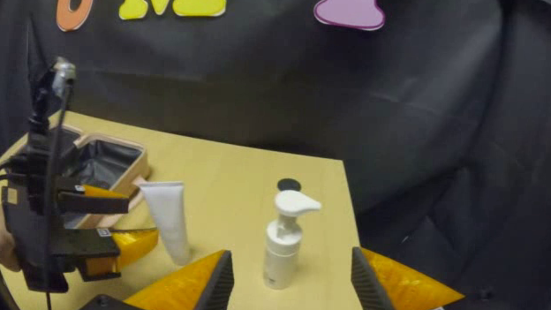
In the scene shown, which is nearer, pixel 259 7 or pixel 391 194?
pixel 259 7

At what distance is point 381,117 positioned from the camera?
2.416 ft

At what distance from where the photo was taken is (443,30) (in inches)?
23.29

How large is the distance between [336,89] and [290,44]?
0.573 feet

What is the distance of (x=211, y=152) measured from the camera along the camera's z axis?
787 millimetres

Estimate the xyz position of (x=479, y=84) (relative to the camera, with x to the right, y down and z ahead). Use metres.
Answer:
(0.578, -0.227, 0.652)

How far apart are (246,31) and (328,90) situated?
264 mm

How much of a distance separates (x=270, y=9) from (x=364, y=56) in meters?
0.261

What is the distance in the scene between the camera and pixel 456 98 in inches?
26.68

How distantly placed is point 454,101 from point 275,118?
504 millimetres

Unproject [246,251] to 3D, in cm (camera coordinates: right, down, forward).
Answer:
(-5.3, 19.8, 50.0)

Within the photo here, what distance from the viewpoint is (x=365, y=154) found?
80.6 cm

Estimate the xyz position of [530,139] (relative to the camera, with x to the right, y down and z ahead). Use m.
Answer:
(0.651, -0.041, 0.529)

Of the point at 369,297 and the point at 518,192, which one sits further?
the point at 518,192

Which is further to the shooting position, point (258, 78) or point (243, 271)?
point (258, 78)

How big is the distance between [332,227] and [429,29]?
23.42 inches

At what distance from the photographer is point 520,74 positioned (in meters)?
0.543

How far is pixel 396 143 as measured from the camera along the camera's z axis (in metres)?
0.778

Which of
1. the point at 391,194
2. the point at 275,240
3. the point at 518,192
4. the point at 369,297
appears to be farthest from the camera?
the point at 391,194

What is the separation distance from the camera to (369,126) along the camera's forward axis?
0.756 meters

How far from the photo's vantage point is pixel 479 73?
0.636m

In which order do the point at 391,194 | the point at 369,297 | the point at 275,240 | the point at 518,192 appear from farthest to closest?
1. the point at 391,194
2. the point at 518,192
3. the point at 275,240
4. the point at 369,297

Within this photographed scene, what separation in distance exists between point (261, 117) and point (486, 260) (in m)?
0.815
